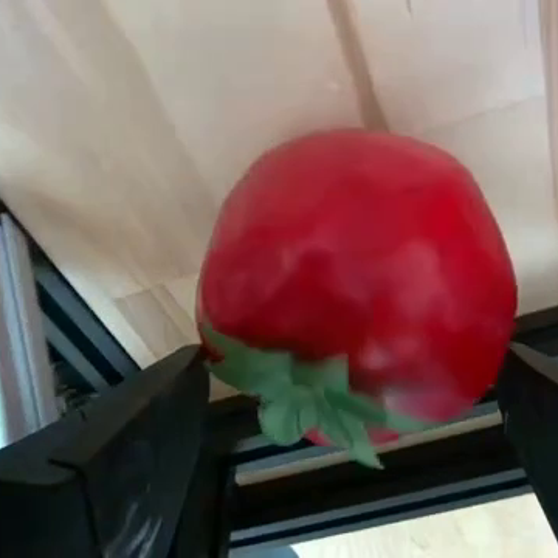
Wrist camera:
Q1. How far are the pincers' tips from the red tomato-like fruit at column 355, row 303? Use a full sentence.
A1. The separation between the fingertips and the red tomato-like fruit at column 355, row 303 measures 2.4 cm.

